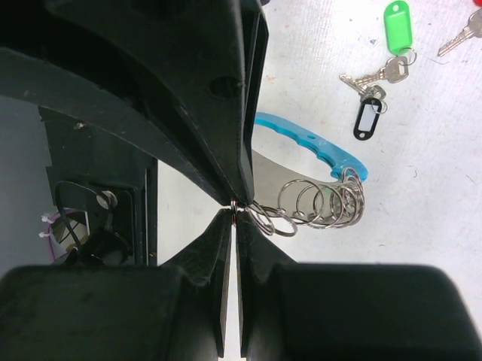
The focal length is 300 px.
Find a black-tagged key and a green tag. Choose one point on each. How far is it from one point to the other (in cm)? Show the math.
Black-tagged key: at (370, 107), depth ≈ 32.0 cm
Green tag: at (397, 22), depth ≈ 28.4 cm
Gap in the image plane ≈ 7.5 cm
Depth gap = 32.0 − 28.4 = 3.6 cm
Total distance = √(gap in the image plane² + depth gap²) = √(7.5² + 3.6²) = 8.3 cm
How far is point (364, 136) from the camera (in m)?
0.34
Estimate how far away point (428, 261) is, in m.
0.40
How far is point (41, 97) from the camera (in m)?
0.07
